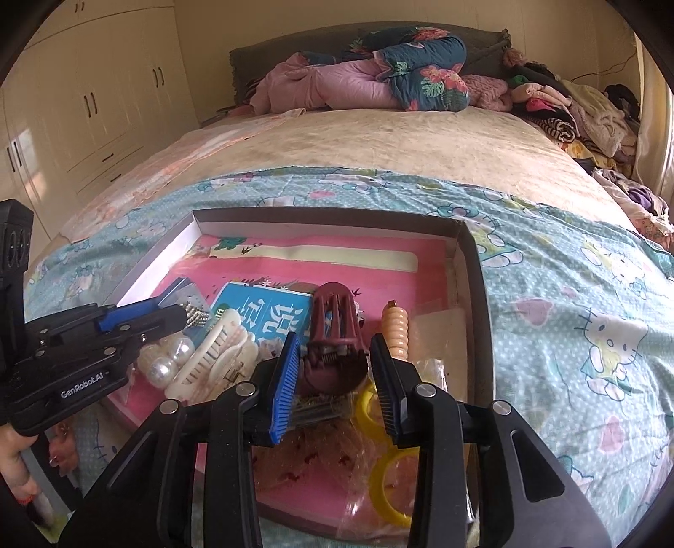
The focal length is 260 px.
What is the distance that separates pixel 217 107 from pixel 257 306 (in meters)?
2.748

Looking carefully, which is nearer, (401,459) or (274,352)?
(401,459)

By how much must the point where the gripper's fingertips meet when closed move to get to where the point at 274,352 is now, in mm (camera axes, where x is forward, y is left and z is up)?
(22, 38, -10)

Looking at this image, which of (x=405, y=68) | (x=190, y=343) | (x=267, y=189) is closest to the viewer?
(x=190, y=343)

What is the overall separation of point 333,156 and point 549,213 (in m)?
0.370

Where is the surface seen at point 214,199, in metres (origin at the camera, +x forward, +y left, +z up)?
(0.364, 0.189, 0.122)

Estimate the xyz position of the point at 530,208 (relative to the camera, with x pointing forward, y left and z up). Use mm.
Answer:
(266, -264, 92)

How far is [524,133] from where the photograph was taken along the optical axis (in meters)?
0.605

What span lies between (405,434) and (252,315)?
154mm

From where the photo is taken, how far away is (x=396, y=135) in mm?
513

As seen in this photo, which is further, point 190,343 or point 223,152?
point 223,152

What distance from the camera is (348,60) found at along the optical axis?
3.620 ft

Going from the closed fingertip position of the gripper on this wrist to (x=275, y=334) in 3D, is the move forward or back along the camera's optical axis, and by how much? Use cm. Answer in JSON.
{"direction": "forward", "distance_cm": 4.7}

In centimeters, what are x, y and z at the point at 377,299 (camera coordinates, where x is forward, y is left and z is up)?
(19.4, -3.2, -1.7)

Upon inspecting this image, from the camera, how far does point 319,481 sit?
0.316 feet

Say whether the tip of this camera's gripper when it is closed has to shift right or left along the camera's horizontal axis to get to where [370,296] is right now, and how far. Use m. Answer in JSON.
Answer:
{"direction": "right", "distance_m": 0.027}

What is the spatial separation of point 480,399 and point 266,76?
2006mm

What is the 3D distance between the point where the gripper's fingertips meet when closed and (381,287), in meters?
0.086

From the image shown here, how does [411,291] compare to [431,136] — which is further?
[431,136]

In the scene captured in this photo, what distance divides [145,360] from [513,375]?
0.245 meters

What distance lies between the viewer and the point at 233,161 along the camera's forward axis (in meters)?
0.513

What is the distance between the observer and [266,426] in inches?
2.49

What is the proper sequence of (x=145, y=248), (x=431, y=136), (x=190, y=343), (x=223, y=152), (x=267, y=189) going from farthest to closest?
(x=223, y=152), (x=431, y=136), (x=267, y=189), (x=145, y=248), (x=190, y=343)

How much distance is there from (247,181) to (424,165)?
0.299 m

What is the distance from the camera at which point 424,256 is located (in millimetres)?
219

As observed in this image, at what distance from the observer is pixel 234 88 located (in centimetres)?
167.1

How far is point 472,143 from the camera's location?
19.04 inches
